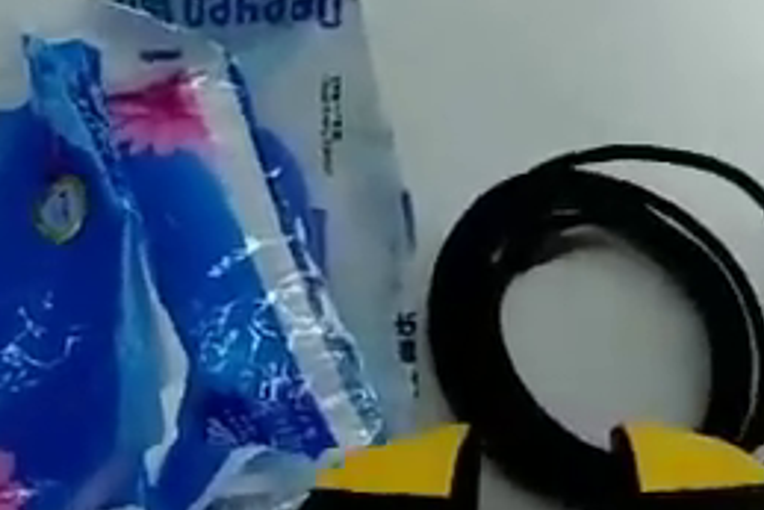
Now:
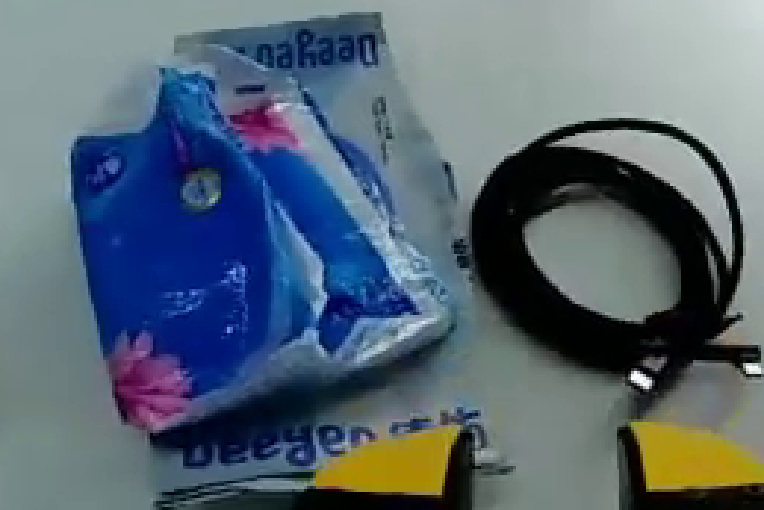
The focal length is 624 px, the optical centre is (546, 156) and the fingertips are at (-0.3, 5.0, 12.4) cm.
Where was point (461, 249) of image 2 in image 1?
[408, 328]
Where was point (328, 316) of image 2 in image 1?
[202, 425]
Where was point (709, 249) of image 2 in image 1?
[756, 346]
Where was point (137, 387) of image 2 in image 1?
out of view
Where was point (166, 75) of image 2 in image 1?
[32, 46]
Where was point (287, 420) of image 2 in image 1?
out of view
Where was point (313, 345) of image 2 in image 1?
[170, 472]
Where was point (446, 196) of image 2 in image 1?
[400, 240]
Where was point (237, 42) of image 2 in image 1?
out of view
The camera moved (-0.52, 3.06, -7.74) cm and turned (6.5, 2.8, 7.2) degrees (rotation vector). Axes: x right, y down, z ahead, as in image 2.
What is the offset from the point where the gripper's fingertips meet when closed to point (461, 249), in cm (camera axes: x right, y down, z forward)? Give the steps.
In image 1: (408, 328)
Lens distortion: small
Without the rotation = (408, 328) rotated by (-6.5, -2.8, -7.2) degrees = (398, 428)
Shift in y = 428 - 249 = 179 px
Pixels from centre = 428 - 156 = 272 px
Depth = (focal length * move down - pixels from centre * move ahead) / shift = (624 * 3.06 - 272 * (-7.74)) / 179 = (1909.44 - (-2105.28)) / 179 = 4014.72 / 179 = 22.4 cm
Right of the camera = (x - centre x) * depth / focal length = (461 - 546) * 22.4 / 624 = -3.1 cm
Down from the camera = (y - centre y) * depth / focal length = (249 - 156) * 22.4 / 624 = 3.3 cm
From the fingertips = (right, down, depth) - fingertips = (-3.1, 3.3, 22.4) - (-0.3, 5.0, 12.4) = (-2.8, -1.7, 10.0) cm
Between the fingers? no
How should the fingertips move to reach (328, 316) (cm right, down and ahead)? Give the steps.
In image 1: (202, 425)
Lens distortion: too large to triangulate
Depth by eye ~ 17.2 cm
Right of the camera ~ -6.4 cm
Down from the camera ~ 4.7 cm
From the fingertips = (right, down, depth) - fingertips = (-6.4, 4.7, 17.2) - (-0.3, 5.0, 12.4) = (-6.1, -0.3, 4.8) cm
Between the fingers? no
